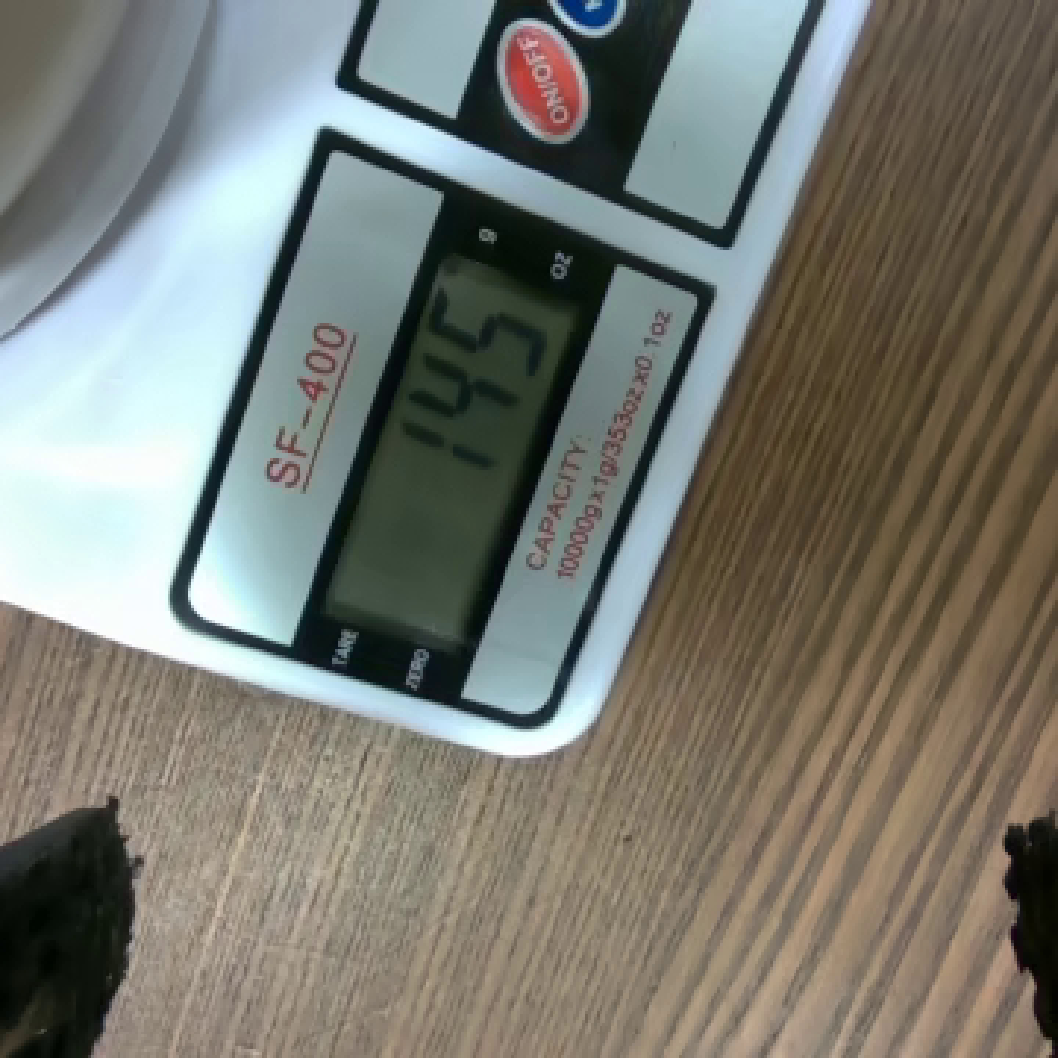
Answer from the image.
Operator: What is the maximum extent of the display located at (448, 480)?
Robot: Roughly 51 millimeters at its longest.
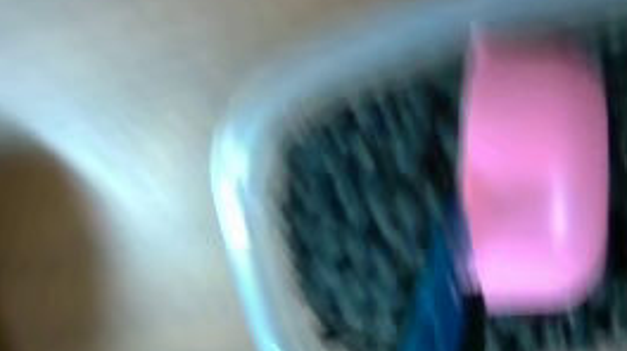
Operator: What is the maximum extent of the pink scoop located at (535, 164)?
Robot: Roughly 73 millimeters at its longest.
